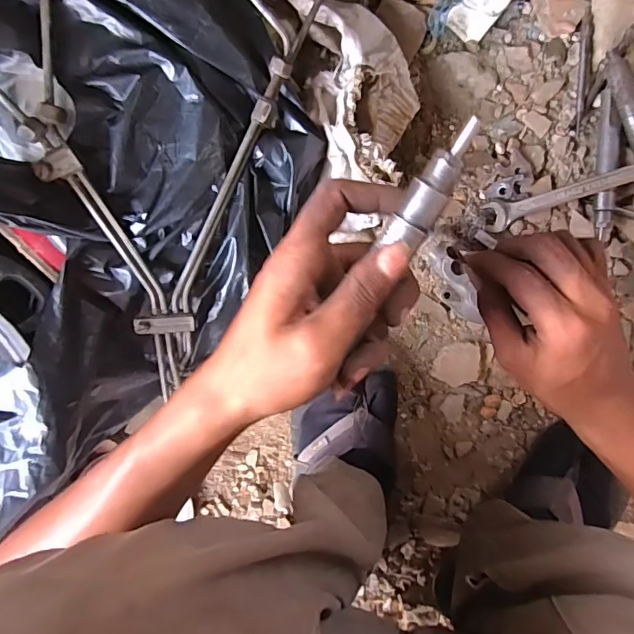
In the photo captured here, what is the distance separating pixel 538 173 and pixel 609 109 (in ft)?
0.284

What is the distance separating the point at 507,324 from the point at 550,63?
32.1 cm

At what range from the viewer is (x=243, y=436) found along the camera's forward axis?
1.863 feet

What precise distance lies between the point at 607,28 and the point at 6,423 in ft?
2.087

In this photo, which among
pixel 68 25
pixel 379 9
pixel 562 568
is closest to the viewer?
pixel 562 568

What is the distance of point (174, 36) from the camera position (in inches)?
13.94

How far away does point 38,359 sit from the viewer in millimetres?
382

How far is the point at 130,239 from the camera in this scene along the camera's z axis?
397 millimetres

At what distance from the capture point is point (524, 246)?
27.9cm

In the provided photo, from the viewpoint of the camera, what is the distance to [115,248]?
1.301ft

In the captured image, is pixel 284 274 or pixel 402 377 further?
pixel 402 377

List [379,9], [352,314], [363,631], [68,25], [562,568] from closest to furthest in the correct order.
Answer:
[352,314], [562,568], [68,25], [363,631], [379,9]

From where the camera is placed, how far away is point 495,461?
52.2cm

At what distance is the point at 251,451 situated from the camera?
1.861ft

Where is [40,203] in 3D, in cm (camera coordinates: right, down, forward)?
(-20.8, -8.8, 37.5)

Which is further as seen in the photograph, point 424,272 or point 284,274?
point 424,272

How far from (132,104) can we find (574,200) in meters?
0.418

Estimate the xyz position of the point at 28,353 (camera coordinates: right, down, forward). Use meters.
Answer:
(-0.214, 0.025, 0.382)

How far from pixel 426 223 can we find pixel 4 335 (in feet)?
1.055

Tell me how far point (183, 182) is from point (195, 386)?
20.8cm

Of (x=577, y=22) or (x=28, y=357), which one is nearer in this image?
(x=28, y=357)

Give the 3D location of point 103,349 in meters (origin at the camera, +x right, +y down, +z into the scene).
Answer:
(-0.185, 0.027, 0.439)

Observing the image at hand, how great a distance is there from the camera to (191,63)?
36.4 cm
